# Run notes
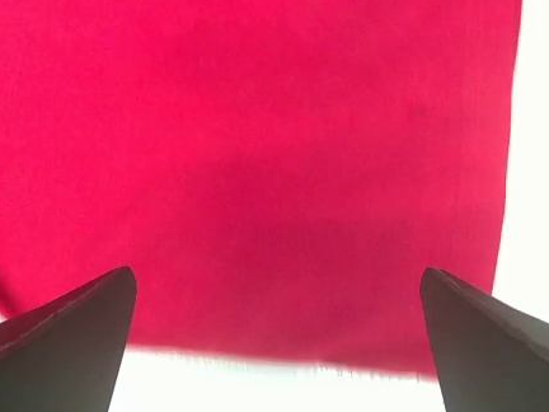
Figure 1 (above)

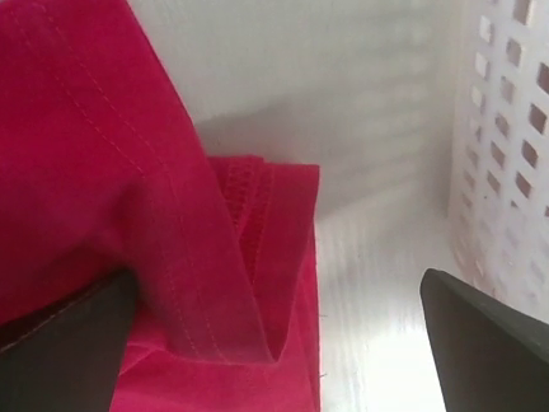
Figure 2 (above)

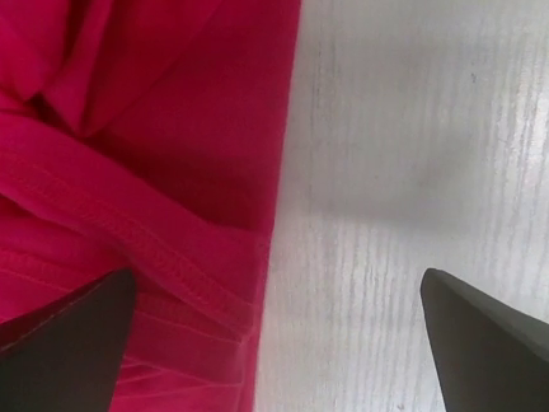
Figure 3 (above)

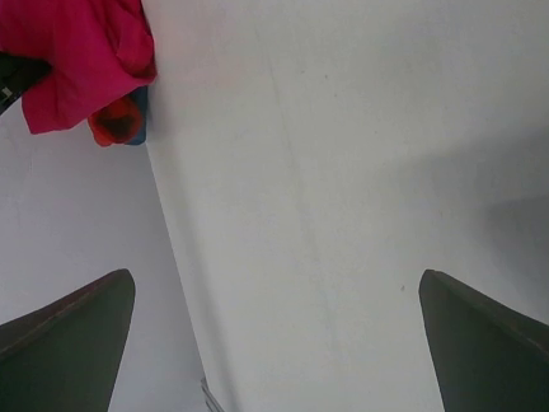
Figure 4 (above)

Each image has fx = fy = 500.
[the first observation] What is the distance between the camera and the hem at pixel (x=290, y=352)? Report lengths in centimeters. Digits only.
25.9

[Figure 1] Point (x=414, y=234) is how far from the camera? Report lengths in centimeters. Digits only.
24.6

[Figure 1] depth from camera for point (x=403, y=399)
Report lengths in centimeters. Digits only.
25.2

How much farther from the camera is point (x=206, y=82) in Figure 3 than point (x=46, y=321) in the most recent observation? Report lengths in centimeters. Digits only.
6.6

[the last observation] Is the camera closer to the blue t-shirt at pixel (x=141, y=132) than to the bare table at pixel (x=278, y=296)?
Nope

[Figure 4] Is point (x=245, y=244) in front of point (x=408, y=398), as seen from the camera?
Nope

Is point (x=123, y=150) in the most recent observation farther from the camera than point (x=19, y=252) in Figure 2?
Yep

